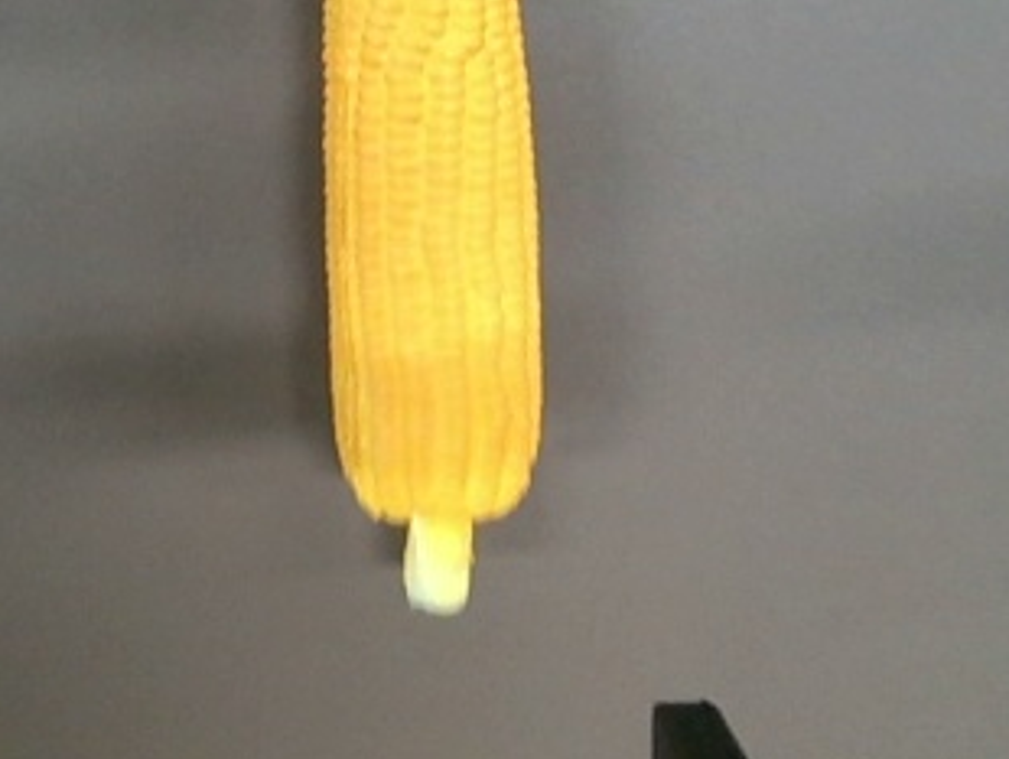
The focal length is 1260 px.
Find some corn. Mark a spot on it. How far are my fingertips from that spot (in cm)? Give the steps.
Where the fingertips would meet: pixel (286, 721), depth ~ 16.4 cm
Corn: pixel (434, 161), depth ~ 26.9 cm
Ahead = object depth - fingertip depth = 26.9 - 16.4 = 10.5 cm
Right of the fingertips ~ 2.5 cm
Down from the fingertips ~ -8.1 cm
Straight-line distance = sqrt(ahead**2 + right**2 + down**2) = sqrt(10.5**2 + 2.5**2 + (-8.1)**2) = 13.5 cm
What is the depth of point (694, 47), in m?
0.298
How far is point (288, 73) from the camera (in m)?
0.303
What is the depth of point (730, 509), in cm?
33.5
